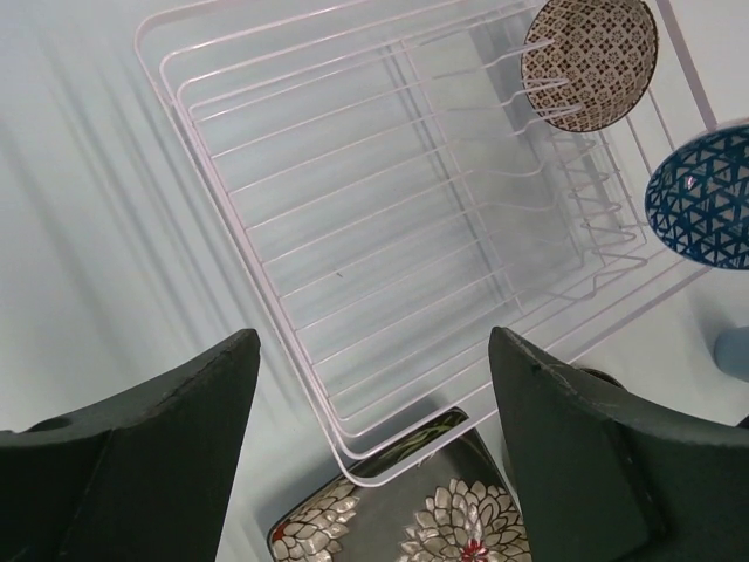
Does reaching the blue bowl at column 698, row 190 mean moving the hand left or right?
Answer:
Right.
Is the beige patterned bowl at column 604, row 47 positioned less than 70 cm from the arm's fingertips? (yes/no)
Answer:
Yes.
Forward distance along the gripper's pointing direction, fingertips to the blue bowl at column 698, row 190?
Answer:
About 18 cm.
